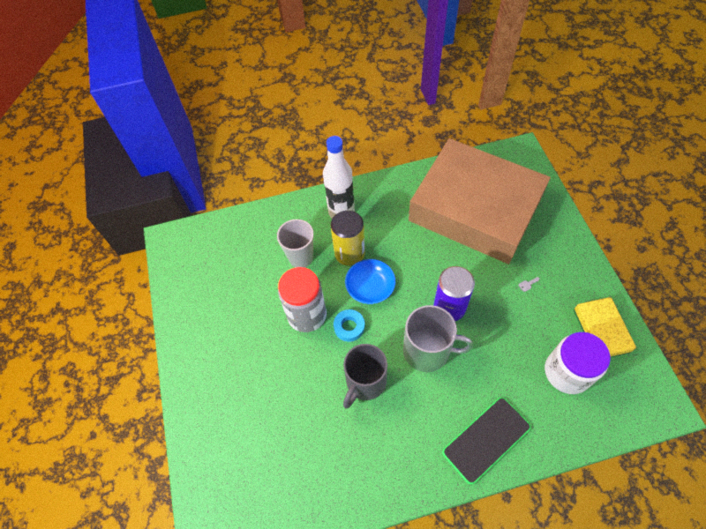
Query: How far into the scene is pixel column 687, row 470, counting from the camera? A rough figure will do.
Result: 181 cm or so.
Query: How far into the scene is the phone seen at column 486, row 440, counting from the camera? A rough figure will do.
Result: 97 cm or so.
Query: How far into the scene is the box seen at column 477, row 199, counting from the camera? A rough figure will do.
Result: 114 cm or so.
